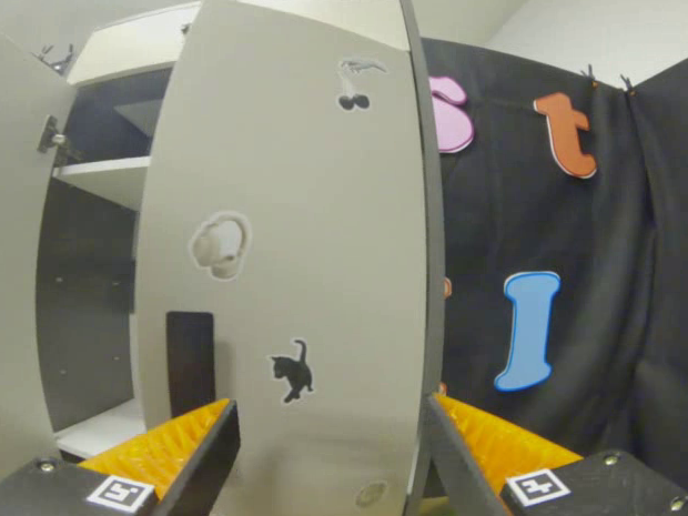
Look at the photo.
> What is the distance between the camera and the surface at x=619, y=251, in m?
The depth is 0.746 m.
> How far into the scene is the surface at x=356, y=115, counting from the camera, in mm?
The depth is 329 mm.
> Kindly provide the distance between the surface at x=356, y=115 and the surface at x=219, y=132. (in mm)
Roughly 139 mm in a straight line.
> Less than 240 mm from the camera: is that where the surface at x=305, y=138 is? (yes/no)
No
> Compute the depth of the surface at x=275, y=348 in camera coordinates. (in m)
The camera is 0.283 m from the surface at x=275, y=348.
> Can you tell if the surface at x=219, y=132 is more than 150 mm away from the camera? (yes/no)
Yes
